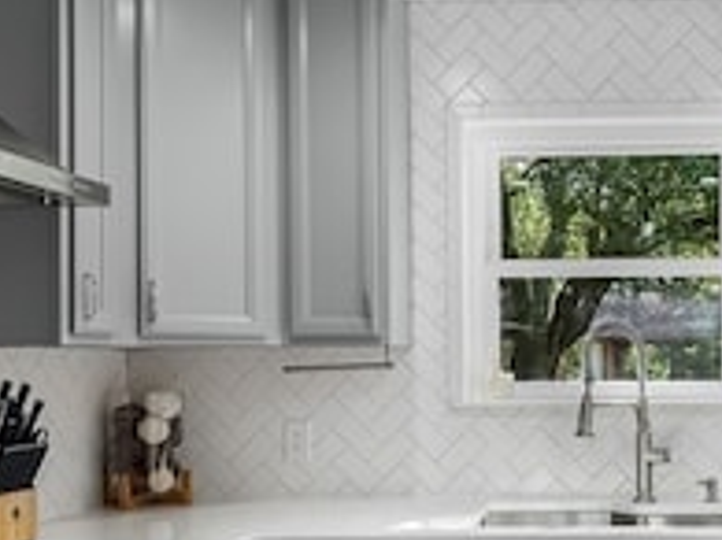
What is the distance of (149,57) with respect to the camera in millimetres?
3003

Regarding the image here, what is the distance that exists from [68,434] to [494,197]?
1.39 meters

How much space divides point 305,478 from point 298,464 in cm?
5

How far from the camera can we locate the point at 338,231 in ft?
10.4

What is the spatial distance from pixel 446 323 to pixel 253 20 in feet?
3.33

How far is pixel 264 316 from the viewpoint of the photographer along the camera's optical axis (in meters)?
3.11

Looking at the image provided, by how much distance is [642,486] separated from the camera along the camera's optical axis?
3065mm

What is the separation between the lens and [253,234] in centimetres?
311

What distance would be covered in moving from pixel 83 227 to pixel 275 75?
728mm

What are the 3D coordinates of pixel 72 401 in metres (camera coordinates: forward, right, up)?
(3.27, -0.76, -0.37)

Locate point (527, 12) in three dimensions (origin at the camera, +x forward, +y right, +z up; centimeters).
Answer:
(341, 52, 78)

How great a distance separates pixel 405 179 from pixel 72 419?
3.77ft

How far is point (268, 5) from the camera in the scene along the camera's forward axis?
10.5 feet

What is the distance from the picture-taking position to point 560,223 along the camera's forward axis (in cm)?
343

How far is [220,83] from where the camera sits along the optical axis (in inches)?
122

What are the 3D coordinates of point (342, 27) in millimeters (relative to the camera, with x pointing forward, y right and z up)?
(3201, -25, 659)

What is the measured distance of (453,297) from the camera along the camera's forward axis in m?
3.42

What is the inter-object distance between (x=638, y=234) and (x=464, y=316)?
60 centimetres
